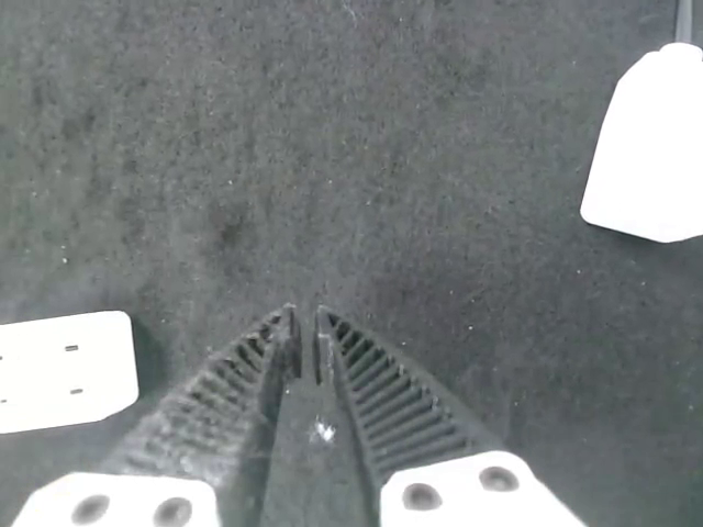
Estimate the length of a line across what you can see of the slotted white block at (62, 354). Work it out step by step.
True span ~ 3.2 cm
Endpoints: (58, 317), (71, 424)
Span in the image = sqrt((71 - 58)**2 + (424 - 317)**2) = 108 px
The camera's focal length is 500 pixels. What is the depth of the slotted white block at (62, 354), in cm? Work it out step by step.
Depth = focal length * true span / span in the image = 500 * 3.2 / 108 = 14.8 cm
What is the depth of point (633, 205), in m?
0.145
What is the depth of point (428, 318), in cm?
15.0
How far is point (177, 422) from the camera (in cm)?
8.9
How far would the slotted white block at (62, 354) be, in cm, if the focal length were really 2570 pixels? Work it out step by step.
Depth = focal length * true span / span in the image = 2570 * 3.2 / 108 = 76.1 cm
